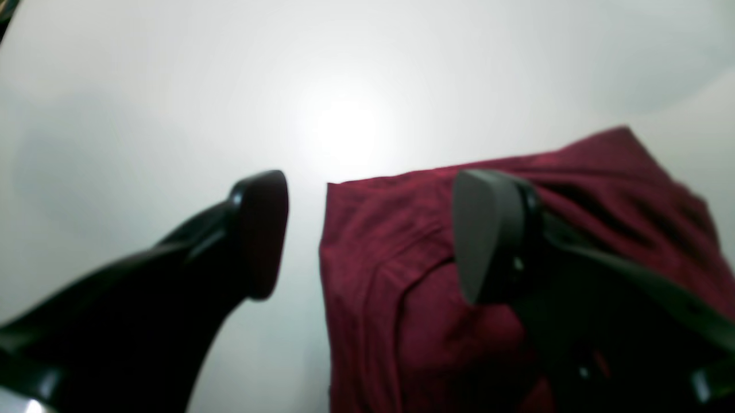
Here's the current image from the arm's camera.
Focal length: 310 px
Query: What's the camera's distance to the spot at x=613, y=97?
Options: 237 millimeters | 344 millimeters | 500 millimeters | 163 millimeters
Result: 237 millimeters
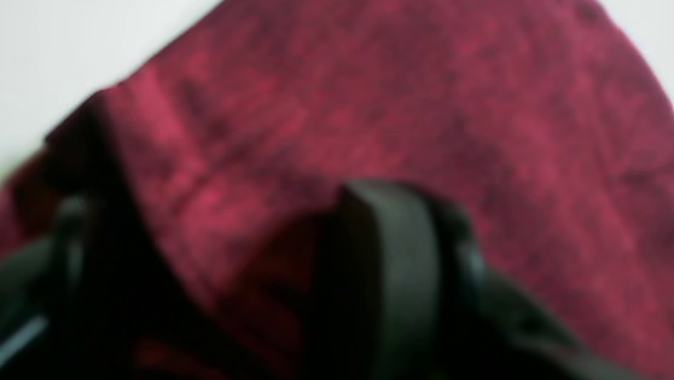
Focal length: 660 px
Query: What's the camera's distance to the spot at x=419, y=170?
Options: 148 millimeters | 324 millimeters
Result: 148 millimeters
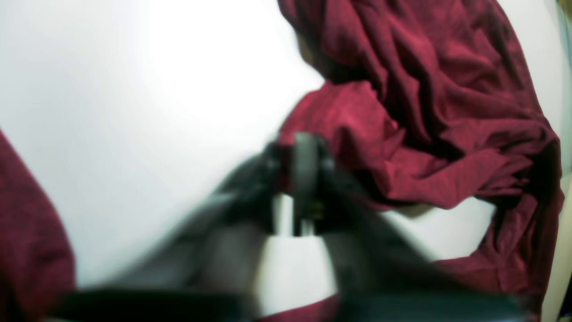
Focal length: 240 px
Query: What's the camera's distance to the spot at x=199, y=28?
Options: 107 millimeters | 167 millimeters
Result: 107 millimeters
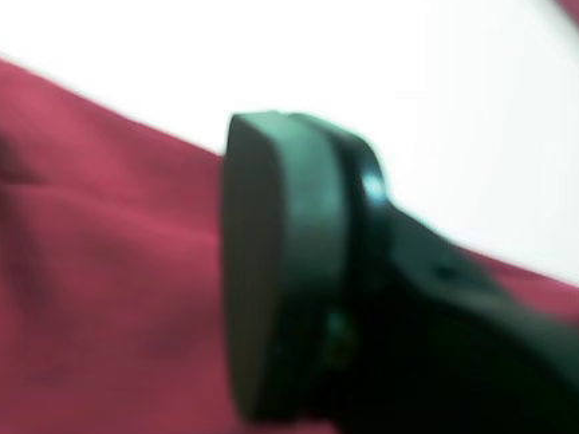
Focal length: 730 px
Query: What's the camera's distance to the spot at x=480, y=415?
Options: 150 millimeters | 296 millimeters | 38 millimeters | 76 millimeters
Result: 76 millimeters
